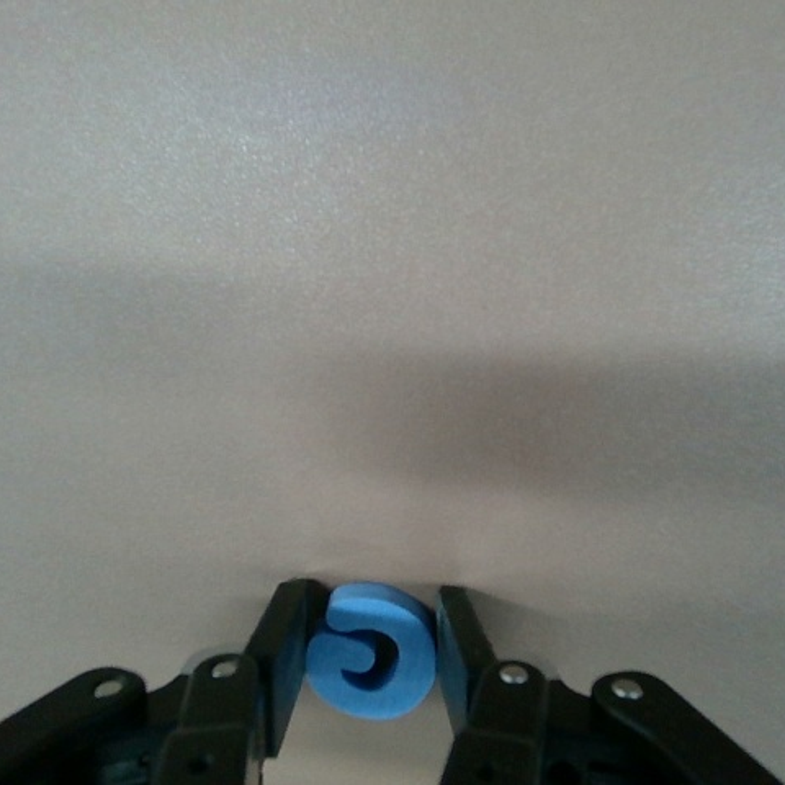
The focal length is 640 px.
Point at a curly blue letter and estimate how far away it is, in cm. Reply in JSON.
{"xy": [370, 654], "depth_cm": 14.9}
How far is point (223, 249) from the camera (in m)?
0.14
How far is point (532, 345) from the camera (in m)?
0.14
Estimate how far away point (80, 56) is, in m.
0.14
